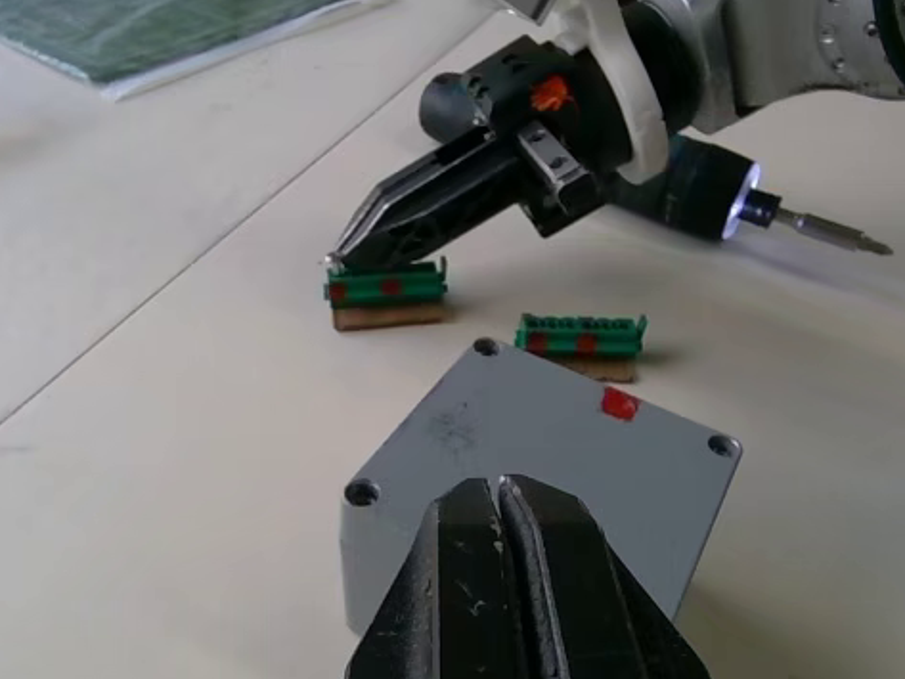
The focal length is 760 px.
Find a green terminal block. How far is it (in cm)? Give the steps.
Location: (406, 295)
Edge pixels: (328, 301), (446, 291)
Span in the image = sqrt((446 - 328)^2 + (301 - 291)^2) = 118 px
Physical span: about 4.6 cm
Depth = focal length * physical span / span in the image = 760 * 4.6 / 118 = 29.6 cm
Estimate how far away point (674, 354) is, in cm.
30.0
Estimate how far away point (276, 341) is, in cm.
28.9
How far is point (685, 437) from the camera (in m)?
0.19
